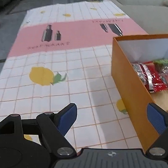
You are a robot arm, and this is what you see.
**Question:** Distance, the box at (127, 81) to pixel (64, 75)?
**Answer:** Approximately 8 inches

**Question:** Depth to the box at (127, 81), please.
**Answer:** Approximately 12 inches

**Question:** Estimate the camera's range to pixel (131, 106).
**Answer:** Approximately 12 inches

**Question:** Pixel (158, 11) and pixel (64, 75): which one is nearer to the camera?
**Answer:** Pixel (64, 75)

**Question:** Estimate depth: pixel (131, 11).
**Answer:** Approximately 33 inches

